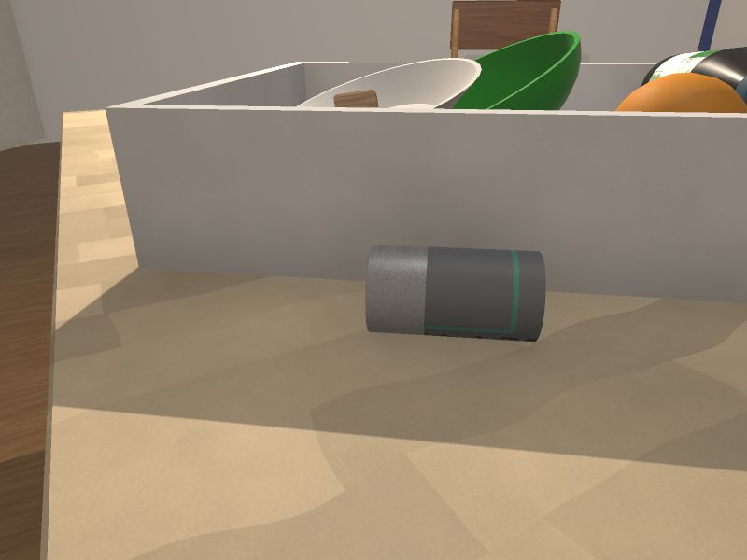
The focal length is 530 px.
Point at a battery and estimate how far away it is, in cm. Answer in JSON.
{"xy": [456, 292], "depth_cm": 18.2}
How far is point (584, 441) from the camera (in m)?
0.15
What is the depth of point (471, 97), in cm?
42.4
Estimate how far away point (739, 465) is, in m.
0.14
